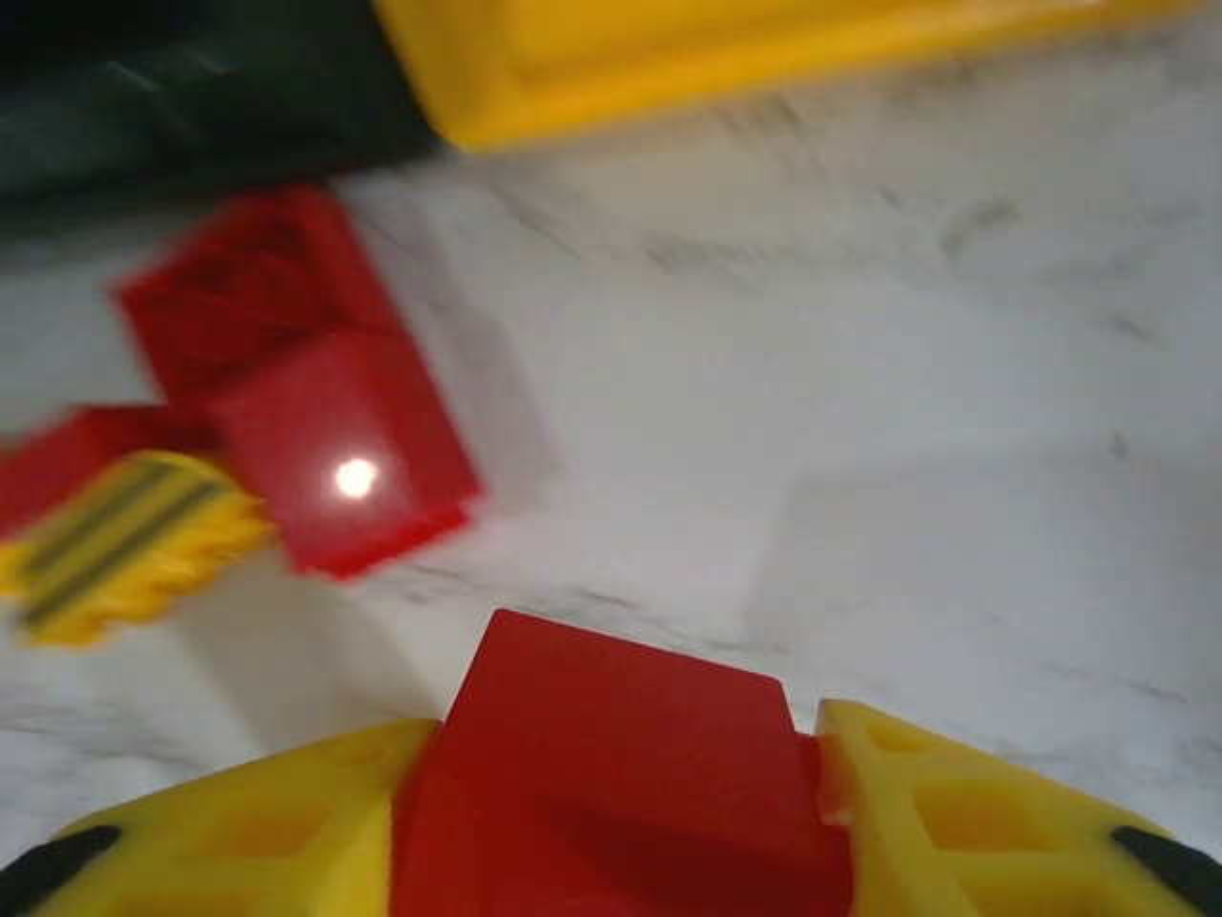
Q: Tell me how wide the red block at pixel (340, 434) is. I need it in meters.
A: About 0.040 meters.
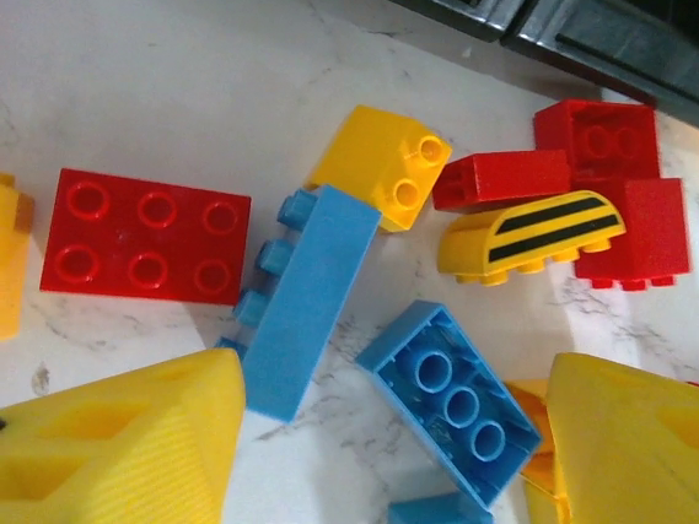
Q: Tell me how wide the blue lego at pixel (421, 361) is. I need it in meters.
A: About 0.033 meters.
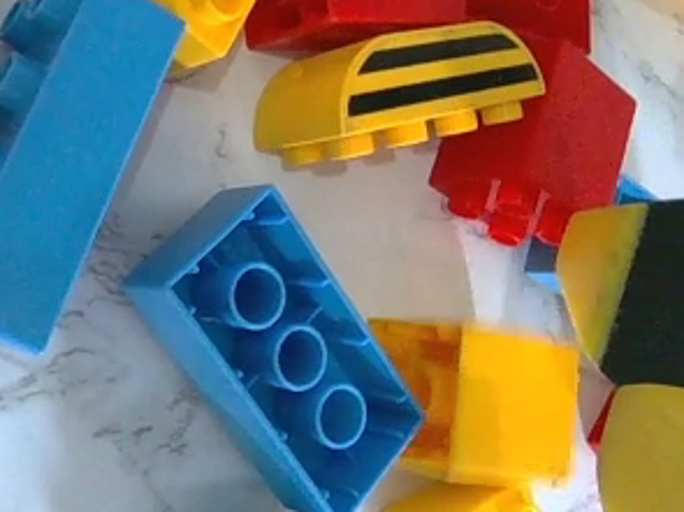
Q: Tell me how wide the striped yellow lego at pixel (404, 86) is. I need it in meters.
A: About 0.024 meters.
